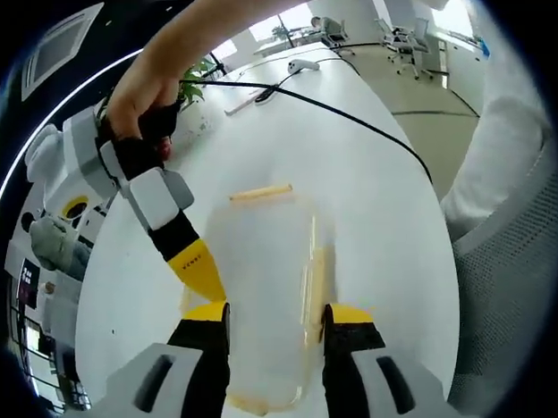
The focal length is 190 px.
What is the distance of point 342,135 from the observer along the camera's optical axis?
0.941 ft

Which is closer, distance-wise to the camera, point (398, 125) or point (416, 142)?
point (398, 125)

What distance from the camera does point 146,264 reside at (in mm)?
311

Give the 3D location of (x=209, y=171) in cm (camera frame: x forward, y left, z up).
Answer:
(38.5, 14.9, 8.1)

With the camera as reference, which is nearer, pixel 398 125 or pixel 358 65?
pixel 398 125

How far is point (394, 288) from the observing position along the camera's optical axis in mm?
142

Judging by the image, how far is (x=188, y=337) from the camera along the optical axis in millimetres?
65

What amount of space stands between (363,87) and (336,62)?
0.350 meters

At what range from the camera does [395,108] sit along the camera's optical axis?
55.09 inches

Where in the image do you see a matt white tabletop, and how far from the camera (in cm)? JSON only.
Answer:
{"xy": [354, 176], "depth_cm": 23.2}

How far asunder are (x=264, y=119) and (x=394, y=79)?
8.402 ft

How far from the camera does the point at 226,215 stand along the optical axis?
0.284 m

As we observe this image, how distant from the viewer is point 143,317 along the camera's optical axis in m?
0.237

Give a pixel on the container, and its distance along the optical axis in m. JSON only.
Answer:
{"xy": [269, 291], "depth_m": 0.191}

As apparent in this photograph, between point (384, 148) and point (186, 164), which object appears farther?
point (186, 164)

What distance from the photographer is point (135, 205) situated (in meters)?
0.087

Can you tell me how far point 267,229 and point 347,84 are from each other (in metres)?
0.440

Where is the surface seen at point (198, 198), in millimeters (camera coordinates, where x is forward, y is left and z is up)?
(345, 155, 21)

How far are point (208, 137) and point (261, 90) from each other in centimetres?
26.0
